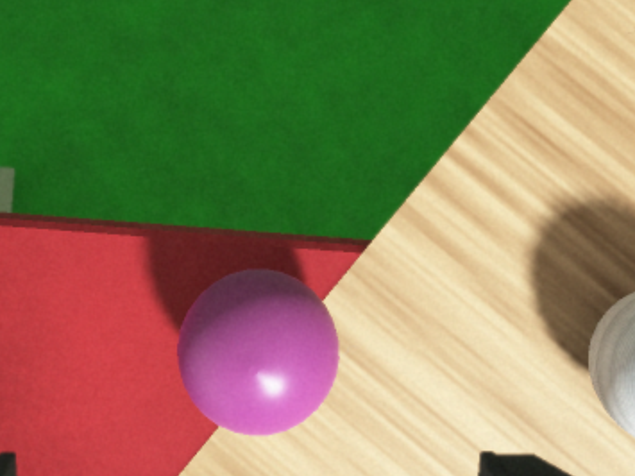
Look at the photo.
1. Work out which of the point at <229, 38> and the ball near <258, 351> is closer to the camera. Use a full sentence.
When the point at <229, 38> and the ball near <258, 351> are compared by distance to the camera, the closer is the ball near <258, 351>.
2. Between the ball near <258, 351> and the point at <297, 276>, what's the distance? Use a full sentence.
The 3D distance between the ball near <258, 351> and the point at <297, 276> comes to 4.2 centimeters.
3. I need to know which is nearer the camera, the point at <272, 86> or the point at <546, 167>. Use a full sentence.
In the depth comparison of the point at <272, 86> and the point at <546, 167>, the closer one is the point at <546, 167>.
